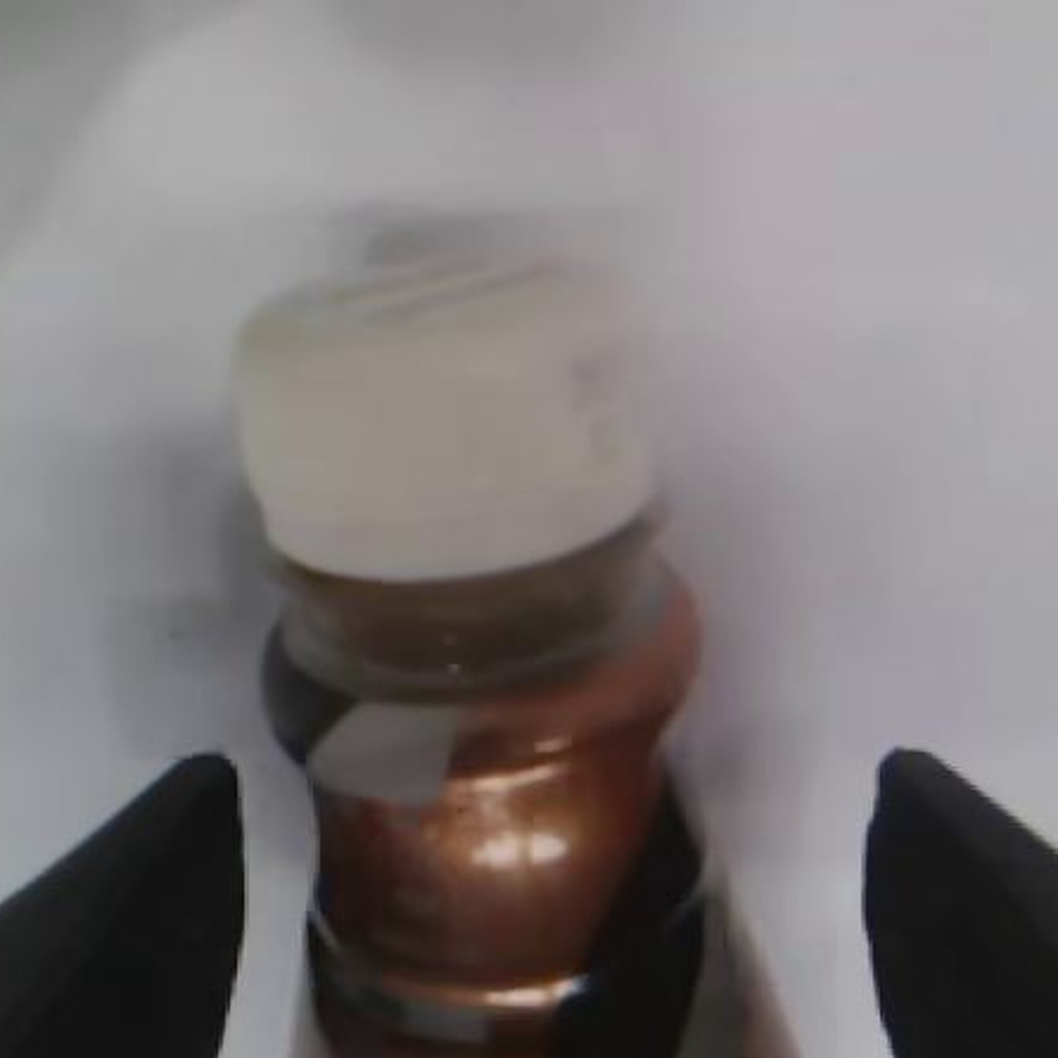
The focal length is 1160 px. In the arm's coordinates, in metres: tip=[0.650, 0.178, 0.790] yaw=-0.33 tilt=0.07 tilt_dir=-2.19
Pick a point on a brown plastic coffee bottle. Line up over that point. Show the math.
Brown plastic coffee bottle: at (530, 971)
Where the gripper would land: (557, 837)
Offset right in the picture ≈ -0.002 m
Offset up in the picture ≈ 0.008 m (measured in the arm's xy plane; from this camera angle, the point appears below the landing spot)
Picture right, in the arm's axes = (cos(yaw), sin(yaw)) = (cos(-0.33), sin(-0.33)) = (0.946, -0.324)
Picture up, in the arm's axes = (-sin(yaw), cos(yaw)) = (0.324, 0.946)
Move = offset right × picture right + offset up × picture up = -0.002 × (0.946, -0.324) + 0.008 × (0.324, 0.946) = (0.001, 0.008) m
New position = tip + move = (0.650, 0.178) + (0.001, 0.008) = (0.651, 0.186) m
Distance to move = √(0.001² + 0.008²) = 0.008 m
Lined up before moving (within 0.02 m)? 0.008 < 0.02, so yes
